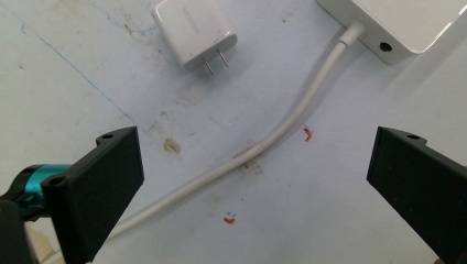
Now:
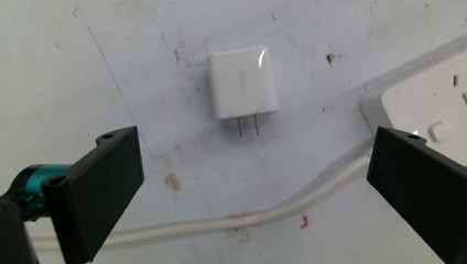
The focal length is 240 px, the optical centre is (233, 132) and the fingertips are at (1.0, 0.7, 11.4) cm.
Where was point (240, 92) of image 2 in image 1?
[193, 31]
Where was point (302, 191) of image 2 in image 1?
[294, 106]
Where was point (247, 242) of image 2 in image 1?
[261, 174]
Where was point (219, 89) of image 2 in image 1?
[173, 36]
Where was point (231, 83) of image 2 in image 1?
[182, 25]
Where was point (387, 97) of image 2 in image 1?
out of view
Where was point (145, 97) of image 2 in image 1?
[116, 79]
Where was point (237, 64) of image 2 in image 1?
[179, 6]
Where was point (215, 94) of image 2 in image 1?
[171, 42]
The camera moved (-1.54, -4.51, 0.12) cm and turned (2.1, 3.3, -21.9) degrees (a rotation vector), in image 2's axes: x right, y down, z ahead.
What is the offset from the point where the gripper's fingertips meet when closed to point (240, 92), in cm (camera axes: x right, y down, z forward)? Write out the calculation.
Same point in image 1: (193, 31)
Lens distortion: small
With the camera's turn undone = (193, 31) rotated by (-2.1, -3.3, 21.9) degrees = (218, 30)
Disparity in y = 30 − 92 = -62 px
Pixels from centre = 30 − 132 = -102 px
Depth = (focal length × move down − pixels from centre × move ahead) ÷ disparity = (240 × (-4.51) − (-102) × 0.12) ÷ (-62) = (-1082.4 − (-12.24)) ÷ (-62) = -1070.16 ÷ (-62) = 17.3 cm
Right of the camera = (x − centre x) × depth ÷ focal length = (240 − 233) × 17.3 ÷ 240 = 0.5 cm
Down from the camera = (y − centre y) × depth ÷ focal length = (92 − 132) × 17.3 ÷ 240 = -2.9 cm
Offset = (right, down, depth) − fingertips = (0.5, -2.9, 17.3) − (1.0, 0.7, 11.4) = (-0.5, -3.6, 5.9) cm
Between the fingers? no
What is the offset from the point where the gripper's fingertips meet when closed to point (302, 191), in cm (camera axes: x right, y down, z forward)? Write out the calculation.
Same point in image 1: (294, 106)
Lens distortion: small
With the camera's turn undone = (294, 106) rotated by (-2.1, -3.3, 21.9) degrees = (283, 137)
Disparity in y = 137 − 191 = -54 px
Pixels from centre = 137 − 132 = 5 px
Depth = (focal length × move down − pixels from centre × move ahead) ÷ disparity = (240 × (-4.51) − 5 × 0.12) ÷ (-54) = (-1082.4 − 0.6) ÷ (-54) = -1083 ÷ (-54) = 20.1 cm
Right of the camera = (x − centre x) × depth ÷ focal length = (302 − 233) × 20.1 ÷ 240 = 5.8 cm
Down from the camera = (y − centre y) × depth ÷ focal length = (191 − 132) × 20.1 ÷ 240 = 4.9 cm
Offset = (right, down, depth) − fingertips = (5.8, 4.9, 20.1) − (1.0, 0.7, 11.4) = (4.8, 4.2, 8.7) cm
Between the fingers? no
